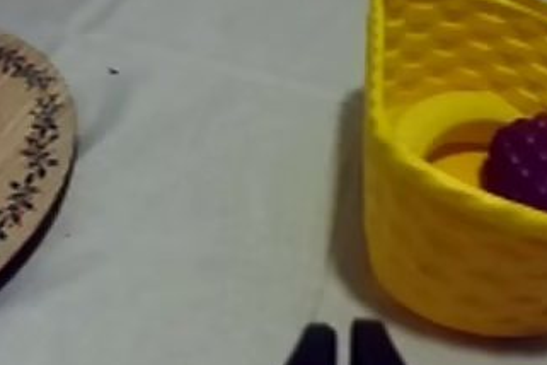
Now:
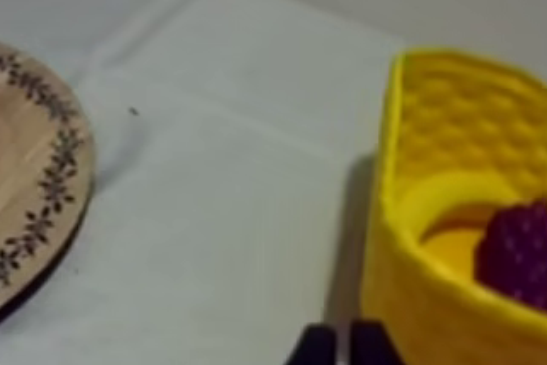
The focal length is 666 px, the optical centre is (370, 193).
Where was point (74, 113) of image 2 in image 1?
[51, 79]
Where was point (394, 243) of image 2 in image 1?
[390, 155]
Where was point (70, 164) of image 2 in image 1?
[51, 129]
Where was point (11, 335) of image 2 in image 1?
[4, 308]
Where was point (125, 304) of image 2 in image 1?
[120, 262]
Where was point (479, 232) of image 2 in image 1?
[483, 153]
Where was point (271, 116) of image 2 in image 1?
[255, 60]
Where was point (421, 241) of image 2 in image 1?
[421, 159]
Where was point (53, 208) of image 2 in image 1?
[37, 174]
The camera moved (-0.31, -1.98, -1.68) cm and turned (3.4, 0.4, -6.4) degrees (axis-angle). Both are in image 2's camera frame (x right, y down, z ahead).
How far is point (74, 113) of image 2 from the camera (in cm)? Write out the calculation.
In image 1: (51, 79)
Lens distortion: too large to triangulate
Depth by eye ≈ 40.8 cm
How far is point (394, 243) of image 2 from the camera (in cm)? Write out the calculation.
In image 1: (390, 155)
Lens distortion: small
With the camera's turn undone = (390, 155) rotated by (-3.4, -0.4, 6.4) degrees = (387, 197)
Disparity in y = 197 - 243 = -46 px
Pixels from centre = 197 - 193 = 4 px
Depth = (focal length · move down - pixels from centre · move ahead) / disparity = (666 · (-1.98) - 4 · (-1.68)) / (-46) = (-1318.68 - (-6.72)) / (-46) = -1311.96 / (-46) = 28.5 cm
